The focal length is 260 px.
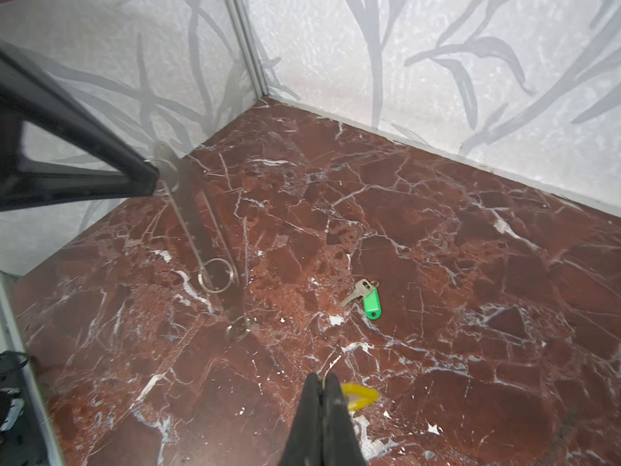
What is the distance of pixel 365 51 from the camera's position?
52.8 centimetres

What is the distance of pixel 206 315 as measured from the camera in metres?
0.412

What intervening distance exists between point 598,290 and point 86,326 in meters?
0.754

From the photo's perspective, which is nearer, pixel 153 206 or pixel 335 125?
pixel 153 206

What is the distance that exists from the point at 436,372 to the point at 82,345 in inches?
20.68

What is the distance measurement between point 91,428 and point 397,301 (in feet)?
1.435

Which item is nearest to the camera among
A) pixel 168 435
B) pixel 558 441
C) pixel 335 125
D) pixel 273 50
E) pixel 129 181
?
pixel 129 181

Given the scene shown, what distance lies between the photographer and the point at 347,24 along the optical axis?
51.6 cm

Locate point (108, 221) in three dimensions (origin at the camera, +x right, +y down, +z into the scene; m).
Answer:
(-0.437, -0.023, 0.583)

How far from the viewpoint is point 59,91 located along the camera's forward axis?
0.134 metres

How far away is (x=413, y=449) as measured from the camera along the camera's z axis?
276mm

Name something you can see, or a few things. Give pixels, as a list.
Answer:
- yellow plastic key tag (359, 397)

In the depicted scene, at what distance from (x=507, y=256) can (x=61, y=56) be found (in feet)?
2.720

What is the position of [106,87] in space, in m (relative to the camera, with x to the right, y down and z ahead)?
(-0.425, -0.283, 0.562)

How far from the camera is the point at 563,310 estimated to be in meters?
0.322

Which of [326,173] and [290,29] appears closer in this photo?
[326,173]

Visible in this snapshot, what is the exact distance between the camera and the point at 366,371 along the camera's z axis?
32.7 cm

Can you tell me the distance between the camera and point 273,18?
62.5 centimetres
